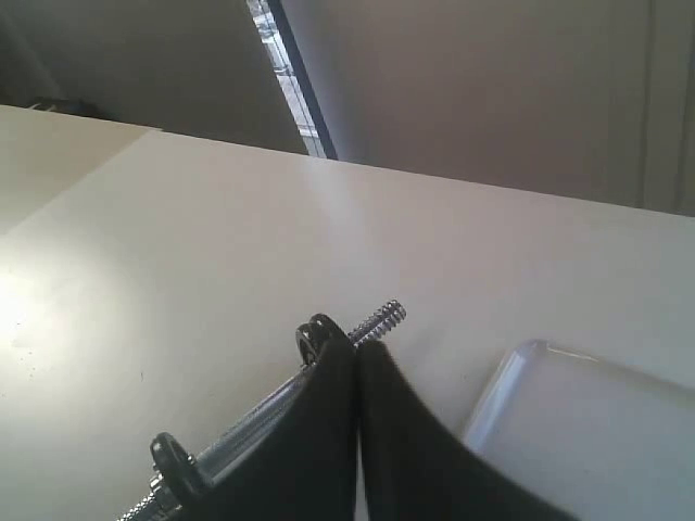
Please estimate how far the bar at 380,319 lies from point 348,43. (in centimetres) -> Approx. 93.4 centimetres
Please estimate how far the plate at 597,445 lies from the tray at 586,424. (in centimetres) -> Approx. 1.9 centimetres
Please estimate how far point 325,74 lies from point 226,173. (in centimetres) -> Approx. 54.6 centimetres
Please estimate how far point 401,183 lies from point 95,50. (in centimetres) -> Approx. 162.1 centimetres
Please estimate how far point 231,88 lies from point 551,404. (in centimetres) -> Approx. 143.5 centimetres
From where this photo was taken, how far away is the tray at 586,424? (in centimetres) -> Approx. 45.6 centimetres
